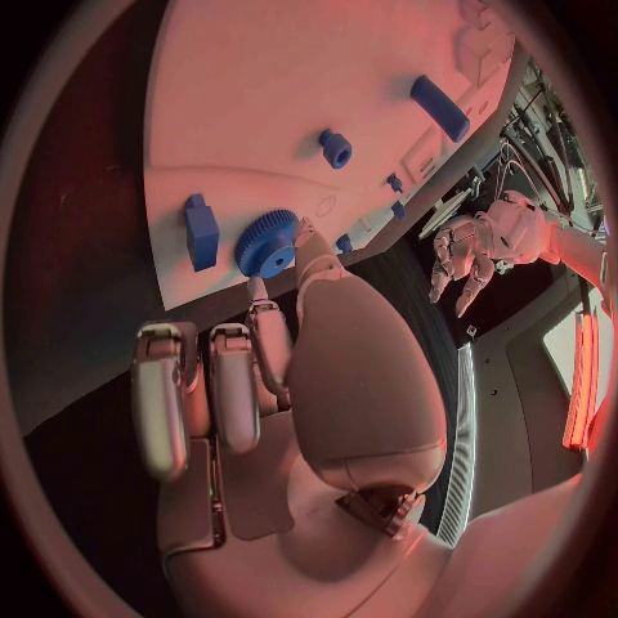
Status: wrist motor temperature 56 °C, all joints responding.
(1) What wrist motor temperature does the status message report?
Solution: The wrist motor temperature is reported as 56 °C.
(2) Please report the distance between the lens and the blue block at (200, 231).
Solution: approx. 2.5 inches
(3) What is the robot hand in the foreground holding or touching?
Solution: It is touching a blue gear with its fingertips.
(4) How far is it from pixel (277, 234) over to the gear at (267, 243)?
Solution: approx. 0.4 inches
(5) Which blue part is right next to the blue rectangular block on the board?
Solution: the blue gear
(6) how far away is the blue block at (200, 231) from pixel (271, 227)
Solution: approx. 2.3 inches
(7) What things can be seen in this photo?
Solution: There are two robot hands, a pale board, a blue gear, and several other blue parts such as a rectangular block, a cylinder and a bolt-like piece.
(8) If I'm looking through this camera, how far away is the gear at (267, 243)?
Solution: approx. 4.9 inches
